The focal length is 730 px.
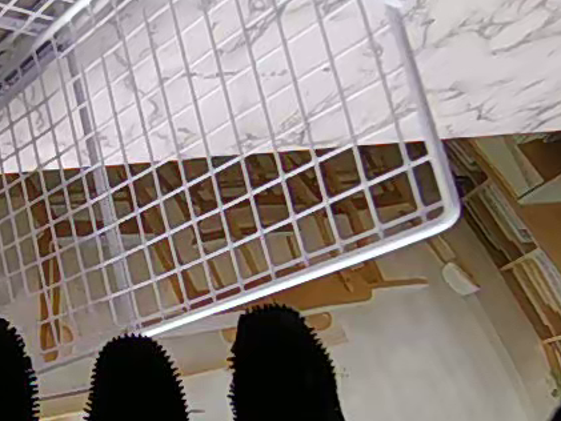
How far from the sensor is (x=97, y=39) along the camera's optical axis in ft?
1.21

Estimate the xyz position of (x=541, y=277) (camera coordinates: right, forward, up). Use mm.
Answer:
(359, 1099, -99)

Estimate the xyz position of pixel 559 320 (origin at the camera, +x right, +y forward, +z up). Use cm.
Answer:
(36.9, 105.4, -15.3)

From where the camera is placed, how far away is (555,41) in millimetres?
564

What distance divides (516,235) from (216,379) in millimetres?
565

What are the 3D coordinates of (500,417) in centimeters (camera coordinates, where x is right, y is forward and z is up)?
(26.1, 92.0, -25.4)

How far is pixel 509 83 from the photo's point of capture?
0.63m

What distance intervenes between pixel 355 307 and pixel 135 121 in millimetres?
493

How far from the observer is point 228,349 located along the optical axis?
794 millimetres

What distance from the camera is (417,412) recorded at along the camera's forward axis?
86.4 centimetres

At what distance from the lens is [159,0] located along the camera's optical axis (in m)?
0.36

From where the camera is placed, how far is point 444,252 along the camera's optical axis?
1041mm

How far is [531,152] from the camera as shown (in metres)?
1.31

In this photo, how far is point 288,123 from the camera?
57.9 cm

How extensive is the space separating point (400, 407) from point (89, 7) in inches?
25.51
